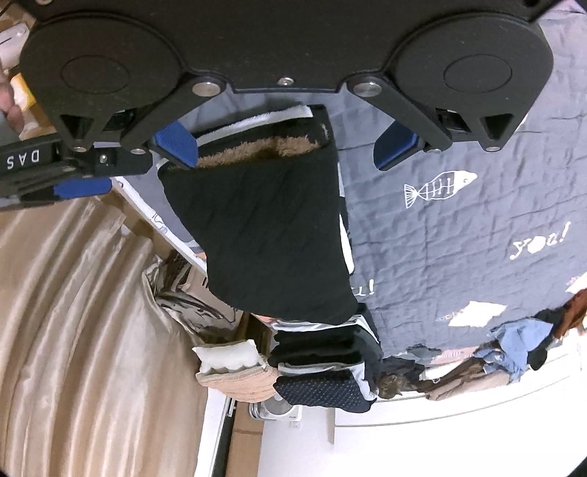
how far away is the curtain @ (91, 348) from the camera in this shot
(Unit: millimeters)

781 mm.

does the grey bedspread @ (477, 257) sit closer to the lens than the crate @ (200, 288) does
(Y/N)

Y

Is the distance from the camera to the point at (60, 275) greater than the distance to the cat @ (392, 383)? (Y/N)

N

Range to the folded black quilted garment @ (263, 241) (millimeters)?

It's roughly 376 mm from the lens.

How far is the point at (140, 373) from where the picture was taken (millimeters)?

974 mm.

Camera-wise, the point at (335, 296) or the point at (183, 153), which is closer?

The point at (183, 153) is closest.

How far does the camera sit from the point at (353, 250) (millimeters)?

Estimated at 522 mm.

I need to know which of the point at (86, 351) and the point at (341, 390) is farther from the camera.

Looks like the point at (86, 351).

